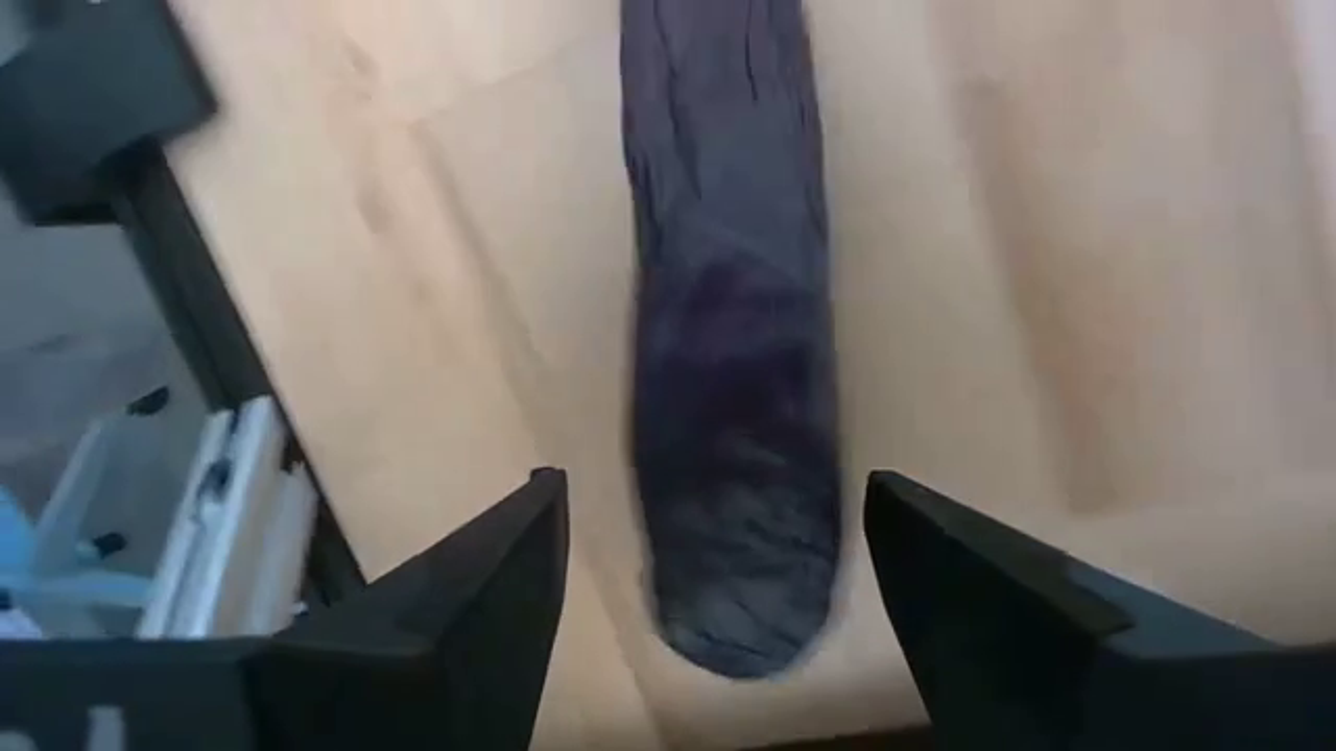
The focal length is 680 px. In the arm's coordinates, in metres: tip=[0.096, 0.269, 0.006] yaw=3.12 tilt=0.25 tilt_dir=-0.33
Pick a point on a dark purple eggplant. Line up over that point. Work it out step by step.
Dark purple eggplant: pixel (727, 355)
Where the gripper would land: (737, 467)
Offset right in the picture ≈ -0.002 m
Offset up in the picture ≈ 0.020 m
Picture right, in the arm's axes = (cos(yaw), sin(yaw)) = (cos(3.12), sin(3.12)) = (-1.000, 0.022)
Picture up, in the arm's axes = (-sin(yaw), cos(yaw)) = (-0.022, -1.000)
Move = offset right * picture right + offset up * picture up = -0.002 * (-1.000, 0.022) + 0.020 * (-0.022, -1.000) = (0.002, -0.020) m
Target = tip + move = (0.096, 0.269) + (0.002, -0.020) = (0.098, 0.249) m
Length of the move = sqrt(0.002^2 + (-0.020)^2) = 0.02010 m
Lined up to begin with (within 0.02 m)? 0.02010 >= 0.02, so no
